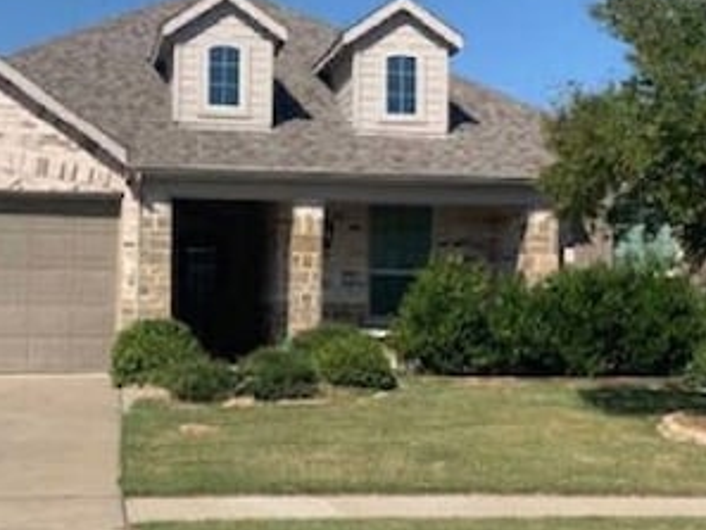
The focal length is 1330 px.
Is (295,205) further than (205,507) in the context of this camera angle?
Yes

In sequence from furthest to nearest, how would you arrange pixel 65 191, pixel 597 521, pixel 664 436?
pixel 65 191 → pixel 664 436 → pixel 597 521

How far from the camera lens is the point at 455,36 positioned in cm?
2296

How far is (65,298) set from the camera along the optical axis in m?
20.9

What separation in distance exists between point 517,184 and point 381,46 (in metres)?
3.36

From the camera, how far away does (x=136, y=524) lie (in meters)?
9.83

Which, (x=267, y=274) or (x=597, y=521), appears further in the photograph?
(x=267, y=274)

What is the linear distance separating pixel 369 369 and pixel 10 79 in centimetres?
734

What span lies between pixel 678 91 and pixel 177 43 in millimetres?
10710

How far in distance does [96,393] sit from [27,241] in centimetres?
360

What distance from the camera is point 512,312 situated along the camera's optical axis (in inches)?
784

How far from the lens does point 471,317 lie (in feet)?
65.0

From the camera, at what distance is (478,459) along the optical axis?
513 inches

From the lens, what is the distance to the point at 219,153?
2143 cm

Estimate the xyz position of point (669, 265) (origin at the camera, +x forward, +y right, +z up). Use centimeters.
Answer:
(2097, 491, 0)

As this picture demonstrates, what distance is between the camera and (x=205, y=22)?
22.2 meters

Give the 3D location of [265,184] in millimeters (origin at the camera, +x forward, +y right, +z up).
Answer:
(21300, -1415, 1299)

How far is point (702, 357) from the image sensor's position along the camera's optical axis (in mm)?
19729

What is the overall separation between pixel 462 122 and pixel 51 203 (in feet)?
24.9

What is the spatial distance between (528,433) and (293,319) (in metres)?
7.65

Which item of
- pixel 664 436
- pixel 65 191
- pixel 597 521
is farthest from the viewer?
pixel 65 191

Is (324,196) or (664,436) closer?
(664,436)

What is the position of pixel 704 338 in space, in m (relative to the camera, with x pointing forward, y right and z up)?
(20.39, 5.31, -1.11)
